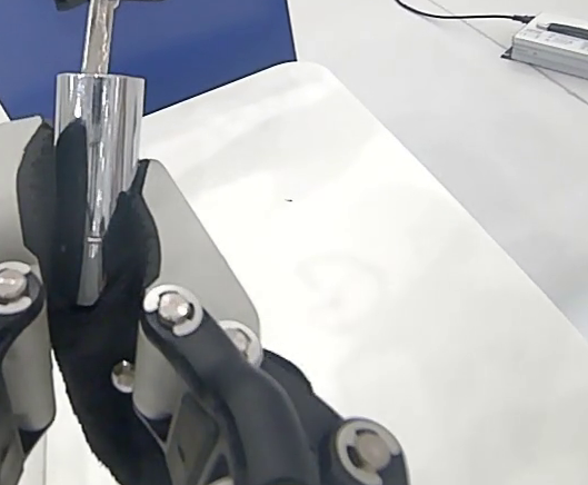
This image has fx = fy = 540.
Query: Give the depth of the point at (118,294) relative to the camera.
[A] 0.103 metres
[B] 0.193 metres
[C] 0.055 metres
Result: A
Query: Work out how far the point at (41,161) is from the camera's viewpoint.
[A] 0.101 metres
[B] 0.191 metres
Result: A
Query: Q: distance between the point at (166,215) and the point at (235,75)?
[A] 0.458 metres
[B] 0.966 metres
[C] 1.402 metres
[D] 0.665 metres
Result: D
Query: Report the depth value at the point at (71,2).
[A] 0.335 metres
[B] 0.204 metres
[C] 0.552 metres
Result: C
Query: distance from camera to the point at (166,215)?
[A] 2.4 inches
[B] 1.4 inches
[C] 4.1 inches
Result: C
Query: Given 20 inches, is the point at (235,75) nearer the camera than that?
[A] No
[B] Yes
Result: A
